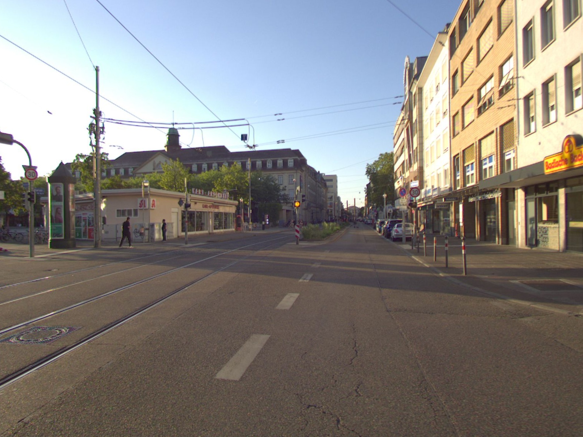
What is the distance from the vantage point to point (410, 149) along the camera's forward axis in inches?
1966

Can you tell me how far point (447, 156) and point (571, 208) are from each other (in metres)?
19.5

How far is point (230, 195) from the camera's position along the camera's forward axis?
54.4 metres

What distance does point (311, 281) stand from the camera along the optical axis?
9.87 m

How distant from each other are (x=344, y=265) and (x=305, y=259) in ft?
8.81

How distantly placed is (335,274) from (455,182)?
935 inches

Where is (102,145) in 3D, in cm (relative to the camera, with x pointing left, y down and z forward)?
(1179, -442, 2280)

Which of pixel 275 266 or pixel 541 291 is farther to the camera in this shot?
pixel 275 266

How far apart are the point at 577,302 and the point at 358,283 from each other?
4.17 meters

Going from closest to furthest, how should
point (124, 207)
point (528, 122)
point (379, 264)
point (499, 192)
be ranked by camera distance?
point (379, 264) < point (528, 122) < point (499, 192) < point (124, 207)

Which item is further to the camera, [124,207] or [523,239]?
[124,207]

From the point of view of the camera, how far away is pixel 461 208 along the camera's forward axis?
31.5 metres

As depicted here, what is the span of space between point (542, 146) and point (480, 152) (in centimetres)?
893

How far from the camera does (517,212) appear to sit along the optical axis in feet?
63.3

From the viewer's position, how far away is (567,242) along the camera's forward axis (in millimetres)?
14990

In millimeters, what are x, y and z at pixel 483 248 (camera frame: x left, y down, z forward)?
(-10290, 1556, 21590)

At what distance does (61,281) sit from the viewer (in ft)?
31.6

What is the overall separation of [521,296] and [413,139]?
44171 millimetres

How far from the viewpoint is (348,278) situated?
10433 millimetres

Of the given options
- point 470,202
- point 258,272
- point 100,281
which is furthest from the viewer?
point 470,202

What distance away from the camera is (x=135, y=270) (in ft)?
39.1

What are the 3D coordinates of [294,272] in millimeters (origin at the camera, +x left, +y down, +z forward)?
(-63, 1599, 11576)

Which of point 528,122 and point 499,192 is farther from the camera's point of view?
point 499,192
